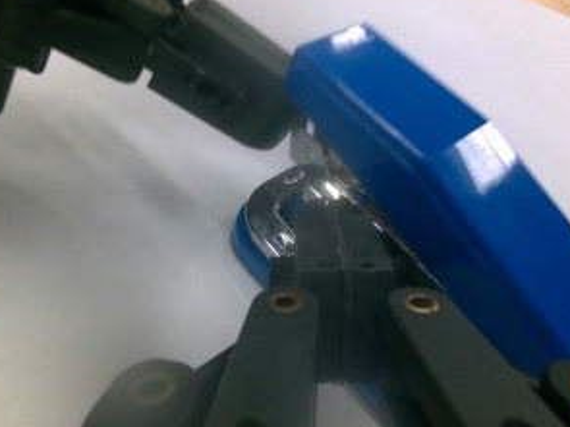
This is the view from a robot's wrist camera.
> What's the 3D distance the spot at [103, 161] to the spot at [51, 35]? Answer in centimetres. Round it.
8 centimetres
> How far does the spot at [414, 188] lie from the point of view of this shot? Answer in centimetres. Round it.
8 centimetres
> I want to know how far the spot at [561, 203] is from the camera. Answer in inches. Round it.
6 inches
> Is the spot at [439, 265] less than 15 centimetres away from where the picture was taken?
yes
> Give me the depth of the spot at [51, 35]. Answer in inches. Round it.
3 inches
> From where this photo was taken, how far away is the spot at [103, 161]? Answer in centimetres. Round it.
16 centimetres
